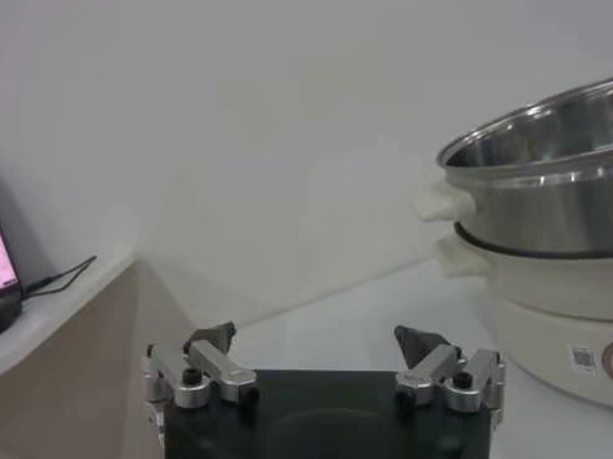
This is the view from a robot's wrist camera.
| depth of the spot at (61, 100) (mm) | 658 |
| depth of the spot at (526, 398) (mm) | 392 |
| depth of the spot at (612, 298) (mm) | 297 |
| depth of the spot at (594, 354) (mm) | 328 |
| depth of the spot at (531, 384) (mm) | 404 |
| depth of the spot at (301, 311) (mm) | 721 |
